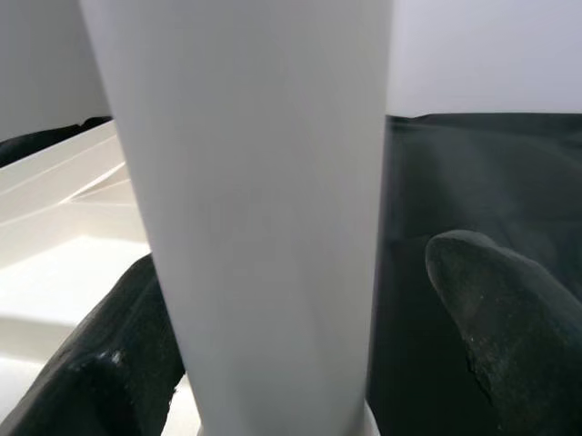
**Question:** Quick one: depth of the spot at pixel 483,335?
**Answer:** ~7.3 cm

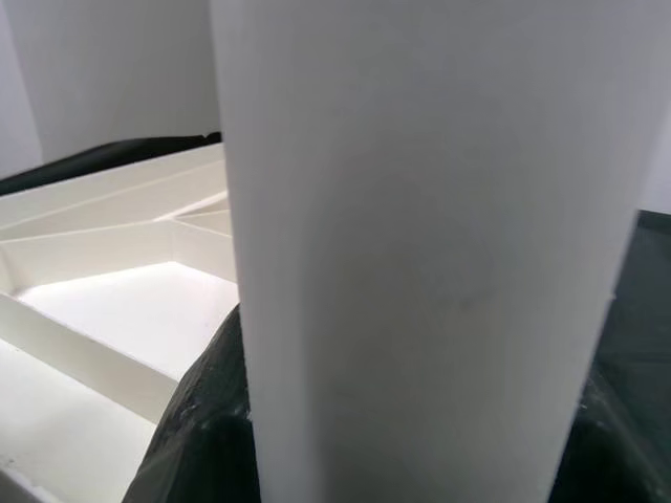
**Question:** Quick one: depth of the spot at pixel 233,399?
**Answer:** ~6.0 cm

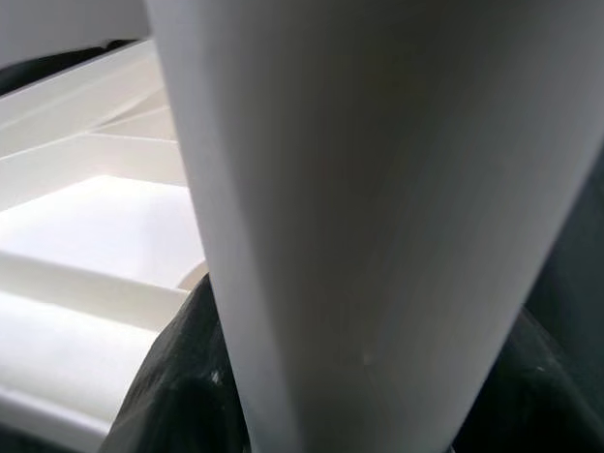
**Question:** Quick one: depth of the spot at pixel 324,139?
**Answer:** ~4.6 cm

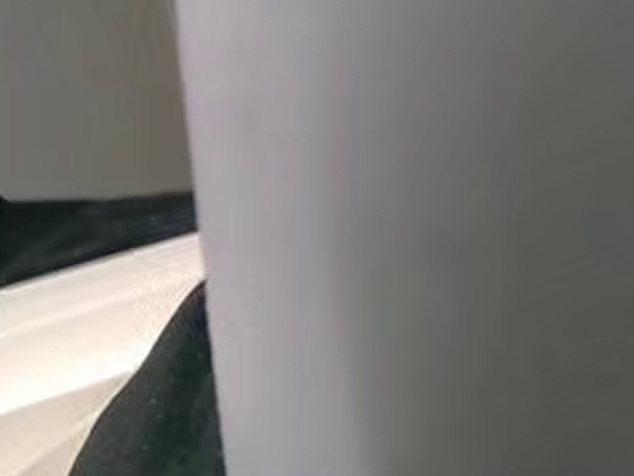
**Question:** Quick one: depth of the spot at pixel 539,445?
**Answer:** ~5.4 cm

